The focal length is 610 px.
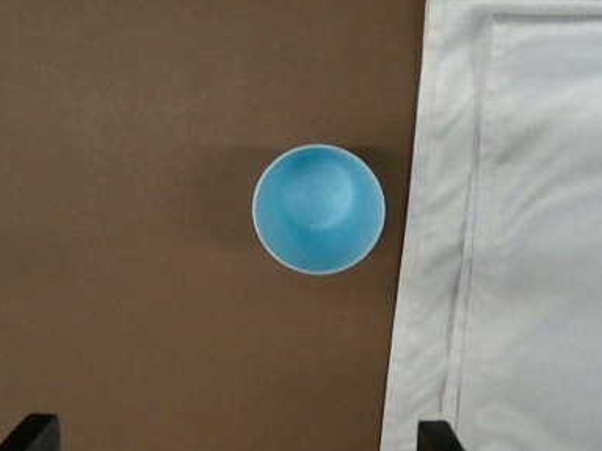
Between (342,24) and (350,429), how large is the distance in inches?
11.71

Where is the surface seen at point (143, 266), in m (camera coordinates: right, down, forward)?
(-0.117, 0.031, 0.446)

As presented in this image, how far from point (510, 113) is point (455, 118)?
3.7cm

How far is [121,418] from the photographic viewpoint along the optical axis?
0.466 meters

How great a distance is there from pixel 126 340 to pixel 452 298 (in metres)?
0.244

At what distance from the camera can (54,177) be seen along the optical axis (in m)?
0.435

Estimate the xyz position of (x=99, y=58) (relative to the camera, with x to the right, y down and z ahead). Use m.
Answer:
(-0.142, -0.118, 0.421)

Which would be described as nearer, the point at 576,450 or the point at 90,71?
the point at 90,71

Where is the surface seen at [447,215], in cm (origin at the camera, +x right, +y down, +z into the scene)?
(10.3, -0.7, 43.4)

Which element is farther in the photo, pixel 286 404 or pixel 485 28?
pixel 286 404

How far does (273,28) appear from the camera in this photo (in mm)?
416

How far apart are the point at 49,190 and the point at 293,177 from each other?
0.589 ft

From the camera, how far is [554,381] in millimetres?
453

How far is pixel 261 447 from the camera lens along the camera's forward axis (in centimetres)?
46.8

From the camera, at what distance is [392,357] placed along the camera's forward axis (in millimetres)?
453

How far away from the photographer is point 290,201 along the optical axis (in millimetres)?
434

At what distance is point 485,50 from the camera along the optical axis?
41.3 centimetres

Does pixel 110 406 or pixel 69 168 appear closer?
pixel 69 168

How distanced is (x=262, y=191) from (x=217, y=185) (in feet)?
0.236

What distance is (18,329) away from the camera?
455 millimetres

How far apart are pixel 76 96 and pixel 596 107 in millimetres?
362
